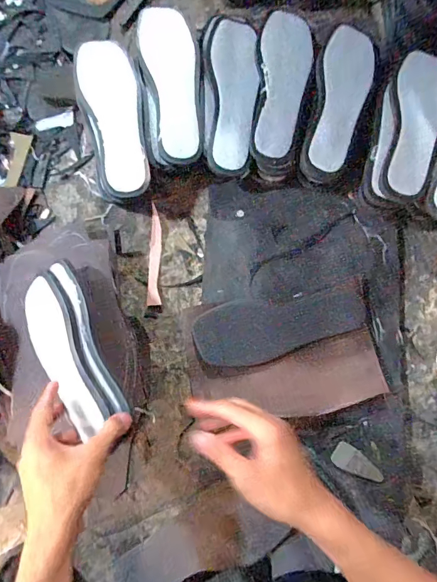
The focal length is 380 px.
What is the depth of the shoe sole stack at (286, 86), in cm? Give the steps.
Endpoints: (288, 11), (276, 180)
Physical size ≈ 25.8 cm
Size in pixels = √((288 - 276)² + (180 - 11)²) = 169 px
Distance from the camera = focal length · physical size / size in pixels = 380 · 25.8 / 169 = 58.0 cm
